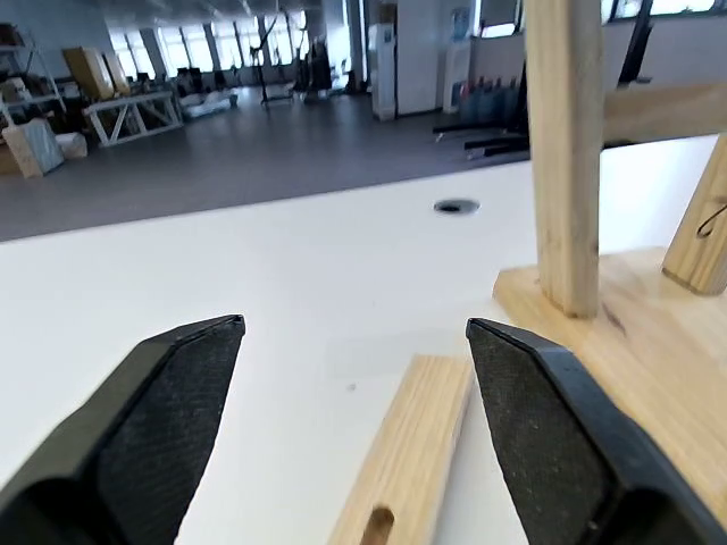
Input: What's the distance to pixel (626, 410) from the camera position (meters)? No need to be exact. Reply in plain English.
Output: The distance from the camera to pixel (626, 410) comes out to 0.17 m.
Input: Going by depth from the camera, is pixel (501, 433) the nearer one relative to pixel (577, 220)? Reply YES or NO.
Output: YES
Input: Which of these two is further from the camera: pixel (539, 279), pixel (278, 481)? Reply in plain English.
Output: Seen from the camera, of pixel (539, 279) and pixel (278, 481) the further one is pixel (539, 279).
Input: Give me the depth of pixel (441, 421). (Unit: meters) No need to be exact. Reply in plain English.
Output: The distance from the camera to pixel (441, 421) comes out to 0.17 m.
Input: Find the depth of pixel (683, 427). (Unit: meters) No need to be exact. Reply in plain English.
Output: In camera coordinates, pixel (683, 427) has a depth of 0.16 m.
